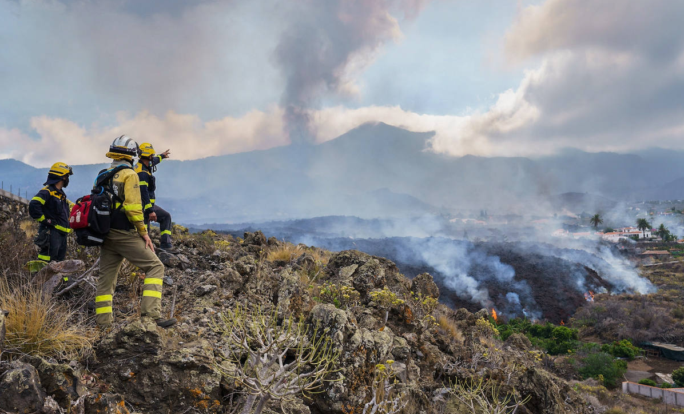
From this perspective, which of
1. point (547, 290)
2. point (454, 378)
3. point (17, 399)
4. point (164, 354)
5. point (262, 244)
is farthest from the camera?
point (547, 290)

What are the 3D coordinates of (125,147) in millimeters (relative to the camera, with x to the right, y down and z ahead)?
(-2710, -745, 4919)

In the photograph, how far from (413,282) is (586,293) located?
5975cm

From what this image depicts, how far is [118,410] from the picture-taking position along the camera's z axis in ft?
10.3

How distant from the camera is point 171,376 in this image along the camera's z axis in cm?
372

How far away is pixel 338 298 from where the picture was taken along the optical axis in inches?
257

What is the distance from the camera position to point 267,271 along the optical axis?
25.9 feet

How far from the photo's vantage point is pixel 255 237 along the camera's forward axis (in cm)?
1203

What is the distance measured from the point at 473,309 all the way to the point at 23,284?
49.3m

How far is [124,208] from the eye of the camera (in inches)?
179

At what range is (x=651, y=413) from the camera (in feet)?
61.4

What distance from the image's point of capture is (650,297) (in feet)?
152

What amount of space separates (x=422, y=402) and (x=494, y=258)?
246 ft

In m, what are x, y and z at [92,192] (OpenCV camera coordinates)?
(-2.94, -0.17, 4.64)

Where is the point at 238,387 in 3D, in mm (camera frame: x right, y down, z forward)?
(-1035, 1832, 3880)

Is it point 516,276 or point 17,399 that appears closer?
point 17,399

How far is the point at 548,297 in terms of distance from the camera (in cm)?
5356

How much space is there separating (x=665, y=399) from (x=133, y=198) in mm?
31872

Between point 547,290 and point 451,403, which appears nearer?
point 451,403

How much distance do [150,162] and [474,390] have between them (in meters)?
6.42

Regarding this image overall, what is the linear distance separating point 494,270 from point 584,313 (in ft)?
73.9

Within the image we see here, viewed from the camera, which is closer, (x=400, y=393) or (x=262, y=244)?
(x=400, y=393)

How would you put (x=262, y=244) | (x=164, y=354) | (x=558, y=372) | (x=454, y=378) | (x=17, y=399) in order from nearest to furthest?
(x=17, y=399)
(x=164, y=354)
(x=454, y=378)
(x=262, y=244)
(x=558, y=372)
